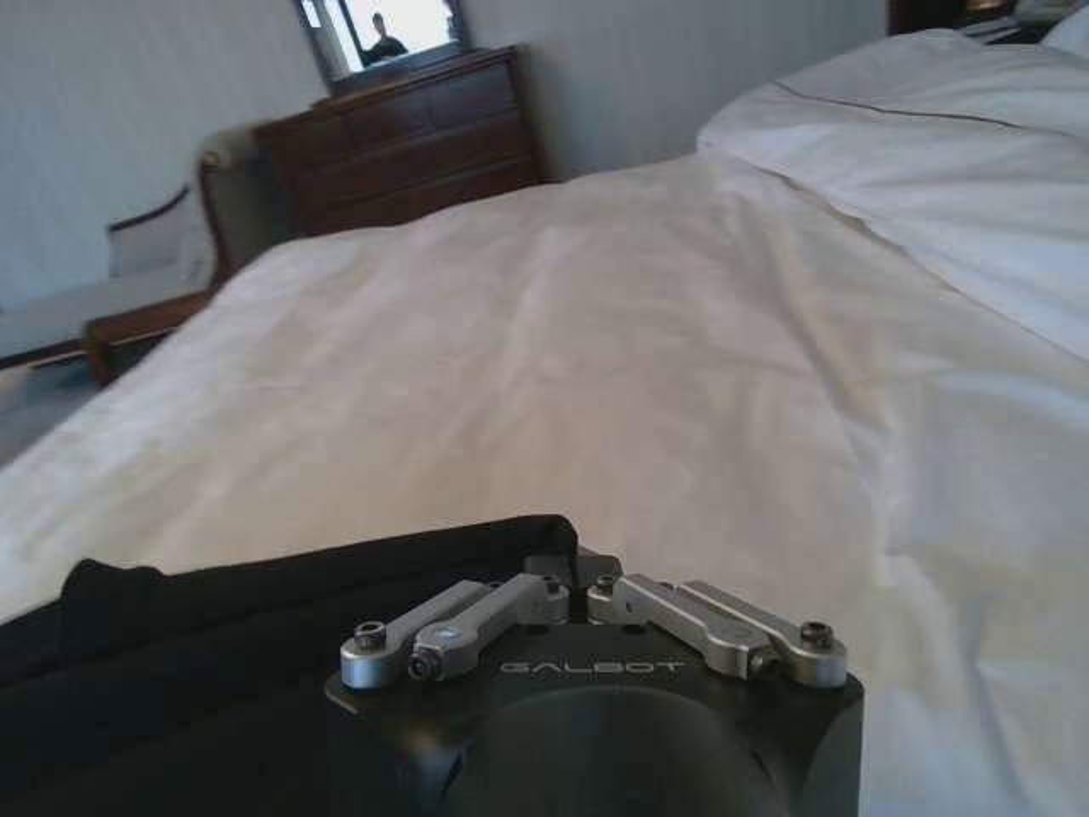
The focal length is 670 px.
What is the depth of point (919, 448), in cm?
40.1
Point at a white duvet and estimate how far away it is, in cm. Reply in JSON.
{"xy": [785, 356], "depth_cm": 52.6}
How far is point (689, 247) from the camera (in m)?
0.762
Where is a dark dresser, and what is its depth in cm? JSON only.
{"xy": [421, 143], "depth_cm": 273.8}
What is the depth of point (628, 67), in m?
2.982
